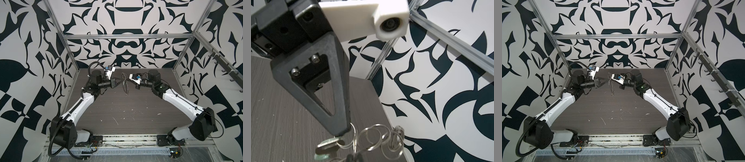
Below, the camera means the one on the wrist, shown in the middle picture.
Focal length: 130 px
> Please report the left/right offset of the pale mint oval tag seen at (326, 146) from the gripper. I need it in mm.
My estimate is 22 millimetres left.
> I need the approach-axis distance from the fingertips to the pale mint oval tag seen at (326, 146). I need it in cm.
1.2 centimetres ahead.
